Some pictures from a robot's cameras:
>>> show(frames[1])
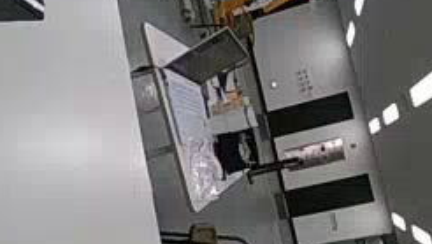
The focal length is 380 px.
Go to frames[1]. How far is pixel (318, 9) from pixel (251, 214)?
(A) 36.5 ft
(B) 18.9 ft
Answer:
B
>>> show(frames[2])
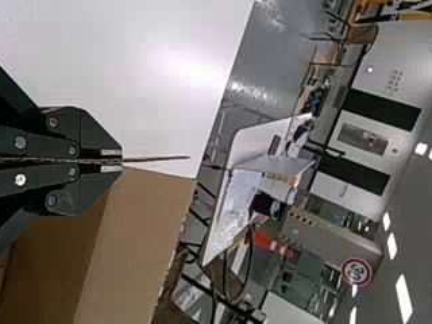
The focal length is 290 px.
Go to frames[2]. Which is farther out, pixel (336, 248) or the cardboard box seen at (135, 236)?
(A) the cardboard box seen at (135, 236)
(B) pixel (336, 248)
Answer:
B
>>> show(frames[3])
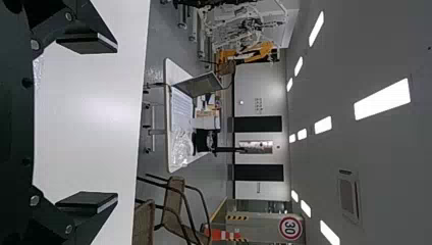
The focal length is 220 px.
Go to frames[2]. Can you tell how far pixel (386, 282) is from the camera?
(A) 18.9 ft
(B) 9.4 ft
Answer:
A
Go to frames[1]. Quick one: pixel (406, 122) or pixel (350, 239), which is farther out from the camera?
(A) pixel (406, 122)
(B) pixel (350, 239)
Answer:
B
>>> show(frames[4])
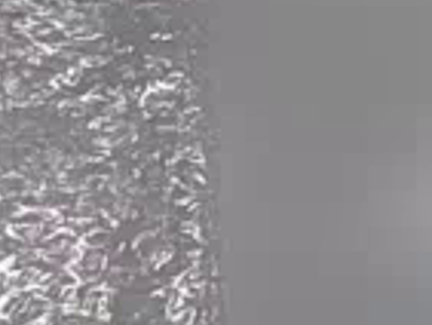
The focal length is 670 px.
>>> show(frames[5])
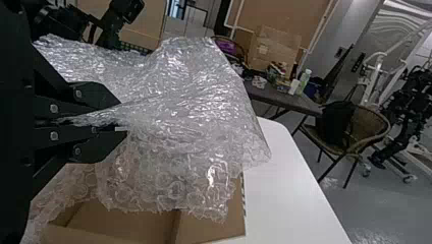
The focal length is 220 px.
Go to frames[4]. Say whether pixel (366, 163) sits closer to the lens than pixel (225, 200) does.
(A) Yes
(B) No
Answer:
B
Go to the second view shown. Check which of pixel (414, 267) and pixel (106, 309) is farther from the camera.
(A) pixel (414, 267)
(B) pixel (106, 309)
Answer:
A
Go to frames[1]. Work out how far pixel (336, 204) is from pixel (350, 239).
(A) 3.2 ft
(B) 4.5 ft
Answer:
A
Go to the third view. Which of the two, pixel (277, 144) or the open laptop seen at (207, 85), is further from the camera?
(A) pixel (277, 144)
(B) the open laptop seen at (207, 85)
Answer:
A
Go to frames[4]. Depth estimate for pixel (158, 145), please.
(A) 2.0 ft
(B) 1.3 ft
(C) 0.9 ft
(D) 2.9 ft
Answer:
C
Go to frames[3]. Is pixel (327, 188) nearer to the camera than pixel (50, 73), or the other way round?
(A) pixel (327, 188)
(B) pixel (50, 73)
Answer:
B
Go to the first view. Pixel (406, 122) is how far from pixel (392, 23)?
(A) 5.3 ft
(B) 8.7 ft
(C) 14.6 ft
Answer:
A
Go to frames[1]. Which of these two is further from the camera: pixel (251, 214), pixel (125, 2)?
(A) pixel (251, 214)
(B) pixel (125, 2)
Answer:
A
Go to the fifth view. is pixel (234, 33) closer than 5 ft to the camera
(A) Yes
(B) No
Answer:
B
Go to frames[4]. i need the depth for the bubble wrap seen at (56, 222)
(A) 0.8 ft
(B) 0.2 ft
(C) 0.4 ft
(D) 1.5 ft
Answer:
A
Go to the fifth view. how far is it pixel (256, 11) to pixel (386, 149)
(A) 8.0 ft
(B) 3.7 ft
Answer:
A
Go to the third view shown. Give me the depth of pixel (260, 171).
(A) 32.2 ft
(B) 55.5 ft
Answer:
A
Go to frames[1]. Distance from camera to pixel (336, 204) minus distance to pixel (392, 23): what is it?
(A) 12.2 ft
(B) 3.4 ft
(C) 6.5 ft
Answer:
A
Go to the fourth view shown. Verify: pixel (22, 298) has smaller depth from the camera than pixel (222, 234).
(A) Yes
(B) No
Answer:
A
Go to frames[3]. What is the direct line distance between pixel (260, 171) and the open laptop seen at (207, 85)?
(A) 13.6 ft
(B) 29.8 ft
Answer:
B
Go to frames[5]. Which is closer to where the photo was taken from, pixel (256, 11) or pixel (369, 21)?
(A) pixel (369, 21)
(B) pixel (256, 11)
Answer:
B
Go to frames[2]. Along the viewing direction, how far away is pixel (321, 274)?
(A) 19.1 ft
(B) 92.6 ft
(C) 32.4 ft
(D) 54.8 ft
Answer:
C
